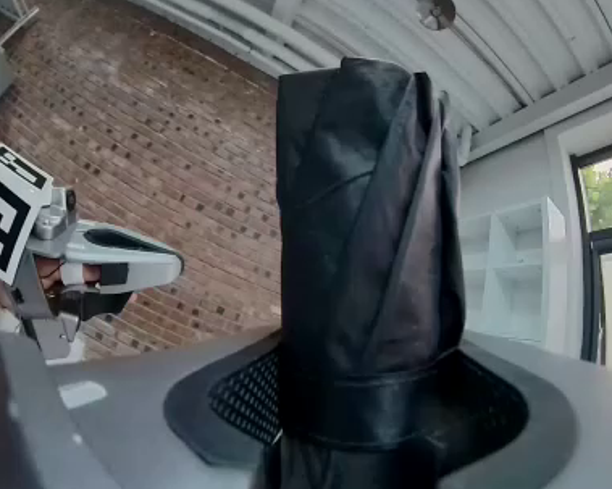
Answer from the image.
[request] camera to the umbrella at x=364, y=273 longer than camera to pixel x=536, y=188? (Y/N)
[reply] N.
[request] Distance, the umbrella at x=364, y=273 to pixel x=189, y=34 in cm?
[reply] 231.0
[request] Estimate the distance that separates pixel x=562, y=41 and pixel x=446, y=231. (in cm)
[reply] 180.0
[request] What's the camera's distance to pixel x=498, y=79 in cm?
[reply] 104.1
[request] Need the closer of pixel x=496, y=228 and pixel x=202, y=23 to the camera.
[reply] pixel x=496, y=228
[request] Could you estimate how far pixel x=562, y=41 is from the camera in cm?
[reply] 57.2
